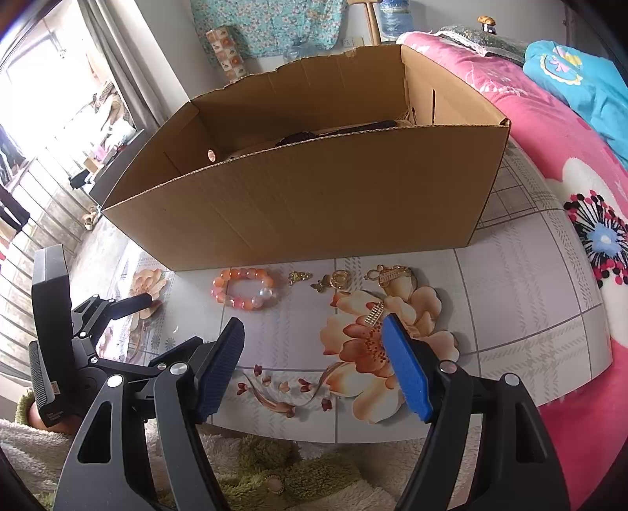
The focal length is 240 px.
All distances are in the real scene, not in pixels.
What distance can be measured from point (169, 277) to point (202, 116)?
0.233m

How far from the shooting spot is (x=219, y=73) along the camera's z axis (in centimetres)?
149.8

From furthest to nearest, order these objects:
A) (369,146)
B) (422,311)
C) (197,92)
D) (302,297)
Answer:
(197,92)
(302,297)
(422,311)
(369,146)

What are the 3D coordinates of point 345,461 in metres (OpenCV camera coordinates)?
(0.023, 0.132, 0.117)

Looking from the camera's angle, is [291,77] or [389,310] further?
[291,77]

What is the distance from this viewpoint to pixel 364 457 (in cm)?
11.5

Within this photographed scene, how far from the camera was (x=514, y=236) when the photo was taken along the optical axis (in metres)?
0.148

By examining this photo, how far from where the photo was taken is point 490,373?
0.117m

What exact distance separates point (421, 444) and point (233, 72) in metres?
2.195

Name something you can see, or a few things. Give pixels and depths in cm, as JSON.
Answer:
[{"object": "flower-print table", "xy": [510, 283], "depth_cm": 13.6}]

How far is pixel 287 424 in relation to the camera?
0.139m

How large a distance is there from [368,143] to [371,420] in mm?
159

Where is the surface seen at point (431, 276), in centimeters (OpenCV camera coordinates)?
(9.0, 1.2, 16.7)

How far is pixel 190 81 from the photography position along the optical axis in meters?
1.256

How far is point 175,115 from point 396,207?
29.4cm

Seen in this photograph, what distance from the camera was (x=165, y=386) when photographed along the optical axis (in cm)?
6.0

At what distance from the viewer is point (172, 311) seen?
0.216m

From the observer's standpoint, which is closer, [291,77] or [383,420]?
[383,420]
